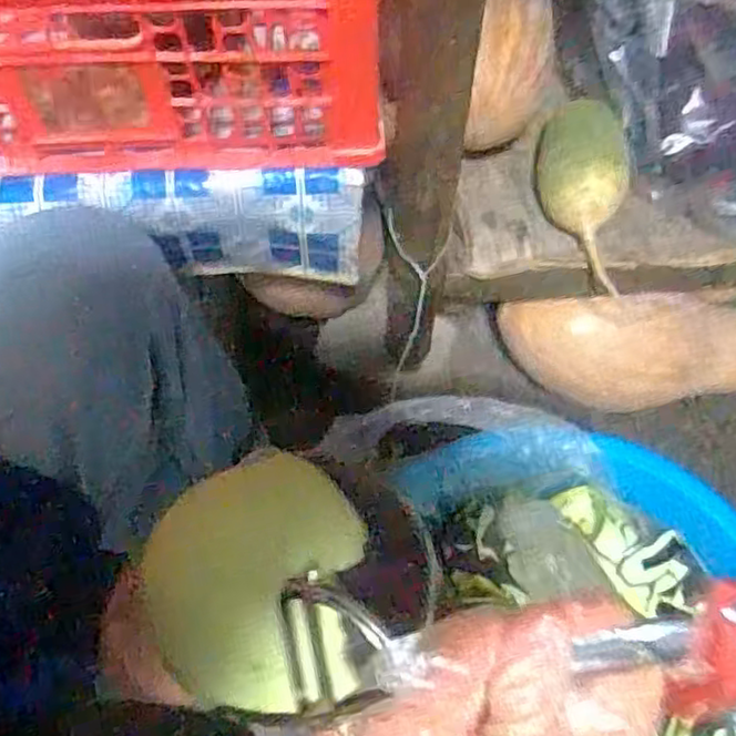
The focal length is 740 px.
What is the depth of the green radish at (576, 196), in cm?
64.7
